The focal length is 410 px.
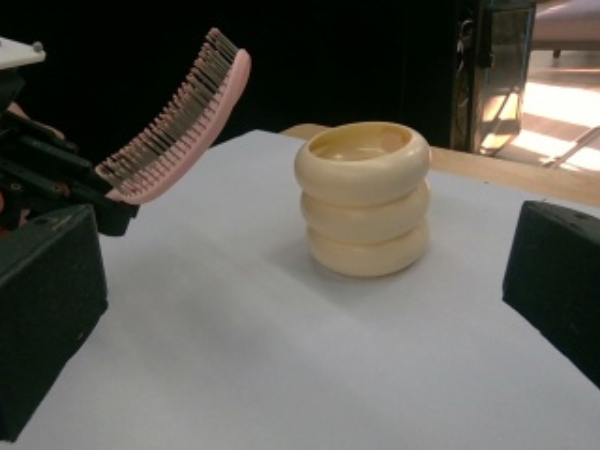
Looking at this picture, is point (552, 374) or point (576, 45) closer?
point (552, 374)

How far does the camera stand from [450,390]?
0.777 feet

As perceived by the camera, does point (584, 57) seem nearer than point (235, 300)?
No

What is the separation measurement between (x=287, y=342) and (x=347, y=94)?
47.88 inches

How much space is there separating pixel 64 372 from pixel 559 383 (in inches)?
12.61

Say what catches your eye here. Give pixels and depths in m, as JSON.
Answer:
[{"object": "cup", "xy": [364, 197], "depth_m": 0.287}, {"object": "brush", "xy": [179, 120], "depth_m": 0.243}]

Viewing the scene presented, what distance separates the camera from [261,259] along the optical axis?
372 mm

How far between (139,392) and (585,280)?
0.865 feet

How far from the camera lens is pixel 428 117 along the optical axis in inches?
61.14

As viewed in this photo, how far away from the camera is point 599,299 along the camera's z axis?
75 millimetres

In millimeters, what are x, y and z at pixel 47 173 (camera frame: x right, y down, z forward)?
(-169, -35, 262)

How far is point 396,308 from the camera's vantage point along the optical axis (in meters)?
0.298

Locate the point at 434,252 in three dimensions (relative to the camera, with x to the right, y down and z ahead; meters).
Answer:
(0.112, 0.023, 0.348)

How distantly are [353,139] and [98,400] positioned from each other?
277 millimetres

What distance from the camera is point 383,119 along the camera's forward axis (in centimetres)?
146.6

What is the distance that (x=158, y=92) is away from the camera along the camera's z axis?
114.1cm

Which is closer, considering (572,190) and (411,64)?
(572,190)

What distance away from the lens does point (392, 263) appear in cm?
31.8
